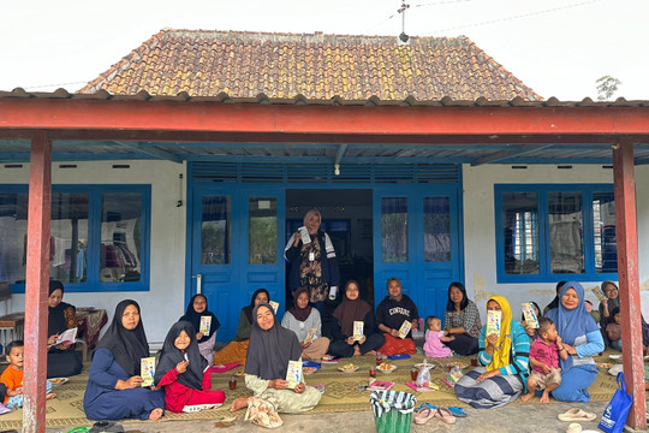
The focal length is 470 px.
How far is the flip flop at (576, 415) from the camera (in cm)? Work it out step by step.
Opposite edges: (557, 416), (596, 415)
Real size ≈ 34.2 cm
Size in pixels = sqrt((596 - 557)^2 + (416 - 415)^2) = 39 px
Depth = focal length * real size / size in pixels = 470 * 34.2 / 39 = 412.2 cm
